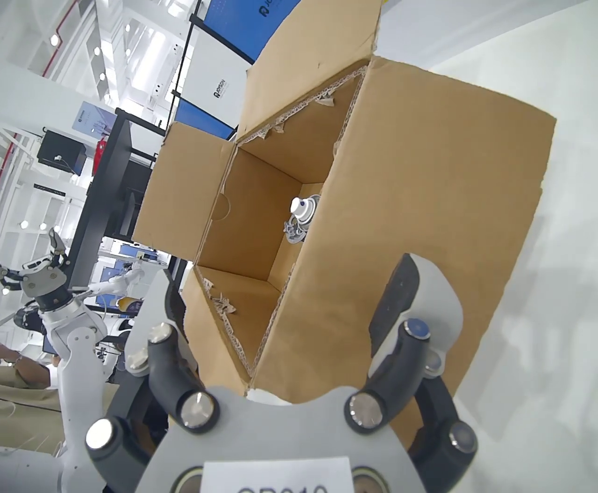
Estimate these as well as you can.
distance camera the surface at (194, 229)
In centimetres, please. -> 41.2
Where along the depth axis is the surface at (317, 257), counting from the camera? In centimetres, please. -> 14.4
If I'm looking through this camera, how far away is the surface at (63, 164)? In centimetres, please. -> 300.8
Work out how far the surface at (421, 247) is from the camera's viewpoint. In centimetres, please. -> 14.1
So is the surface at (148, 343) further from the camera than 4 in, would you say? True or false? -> False
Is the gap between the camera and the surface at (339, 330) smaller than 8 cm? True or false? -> False
